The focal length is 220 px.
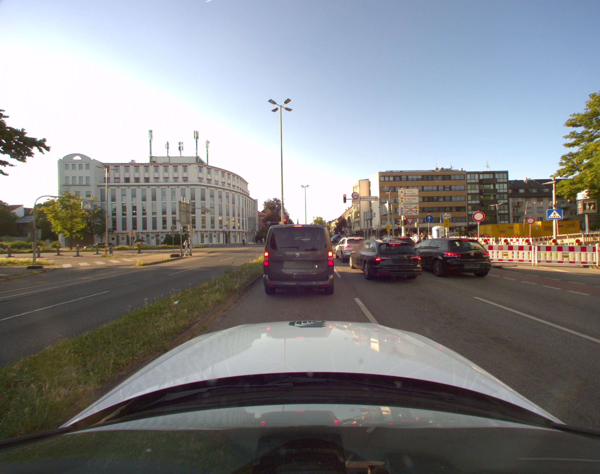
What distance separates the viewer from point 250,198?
7761 centimetres

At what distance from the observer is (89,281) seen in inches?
370

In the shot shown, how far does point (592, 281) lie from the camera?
24.0 ft

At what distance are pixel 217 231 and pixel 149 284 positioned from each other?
184 ft

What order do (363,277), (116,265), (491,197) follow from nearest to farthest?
(363,277)
(116,265)
(491,197)

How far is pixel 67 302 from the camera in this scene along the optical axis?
233 inches

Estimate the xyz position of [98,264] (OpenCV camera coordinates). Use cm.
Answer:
(-1758, 242, 1922)

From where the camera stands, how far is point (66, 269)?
629 inches

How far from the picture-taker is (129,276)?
415 inches

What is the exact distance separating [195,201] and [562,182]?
62.5 meters

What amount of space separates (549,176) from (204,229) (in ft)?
200

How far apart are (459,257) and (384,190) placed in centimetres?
6137

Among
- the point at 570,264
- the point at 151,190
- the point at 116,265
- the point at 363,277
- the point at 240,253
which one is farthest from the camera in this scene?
the point at 151,190

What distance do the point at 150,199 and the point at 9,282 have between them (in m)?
53.1

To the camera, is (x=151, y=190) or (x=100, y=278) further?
(x=151, y=190)

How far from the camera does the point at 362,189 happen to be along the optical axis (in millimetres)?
66665

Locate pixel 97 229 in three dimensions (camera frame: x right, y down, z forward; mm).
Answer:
(-46668, -1387, 50711)

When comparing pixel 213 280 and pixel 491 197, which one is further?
pixel 491 197

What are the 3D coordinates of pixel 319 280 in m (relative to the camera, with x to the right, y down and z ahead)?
(0.37, 1.08, 5.53)

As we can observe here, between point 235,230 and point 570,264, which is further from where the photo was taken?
point 235,230

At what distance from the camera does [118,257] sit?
81.2 feet

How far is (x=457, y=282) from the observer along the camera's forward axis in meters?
7.45

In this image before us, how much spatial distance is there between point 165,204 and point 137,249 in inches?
894
